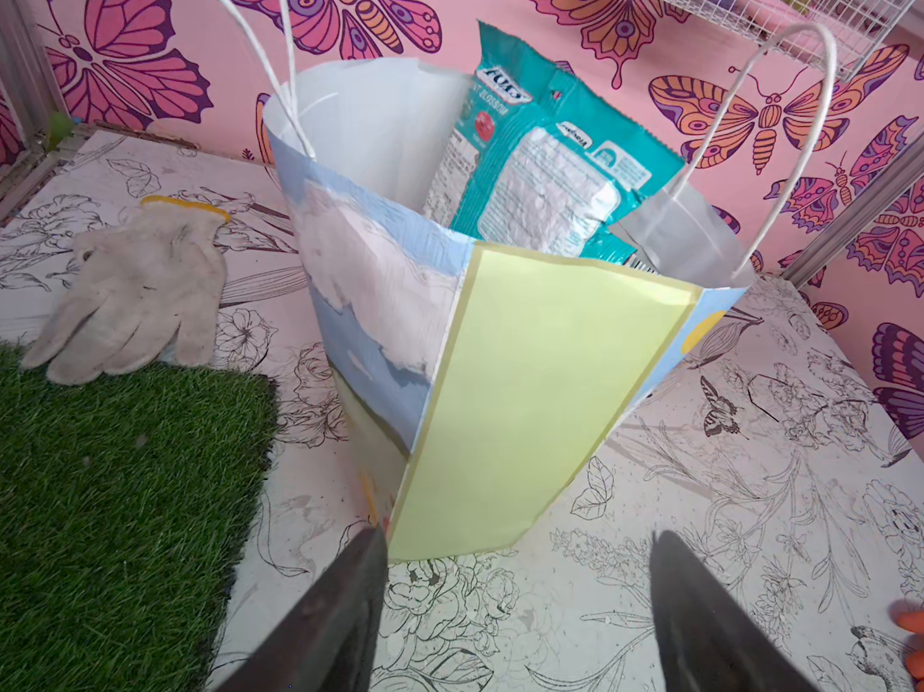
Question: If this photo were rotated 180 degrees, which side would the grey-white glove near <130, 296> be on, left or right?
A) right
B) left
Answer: A

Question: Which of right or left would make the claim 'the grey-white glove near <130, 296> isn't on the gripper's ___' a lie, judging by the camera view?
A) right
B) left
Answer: B

